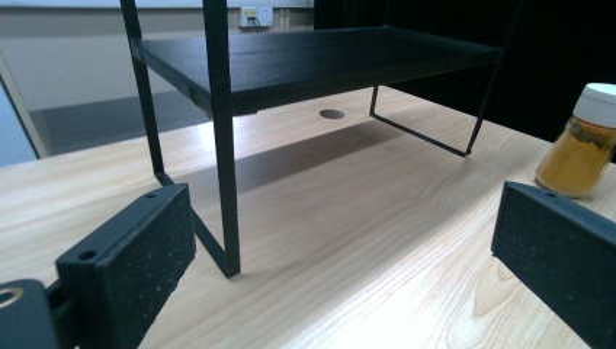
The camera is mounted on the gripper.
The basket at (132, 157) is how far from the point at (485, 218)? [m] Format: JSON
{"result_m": null}
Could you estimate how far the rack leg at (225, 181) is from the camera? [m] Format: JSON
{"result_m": 0.247}
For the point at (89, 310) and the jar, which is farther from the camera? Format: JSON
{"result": "jar"}
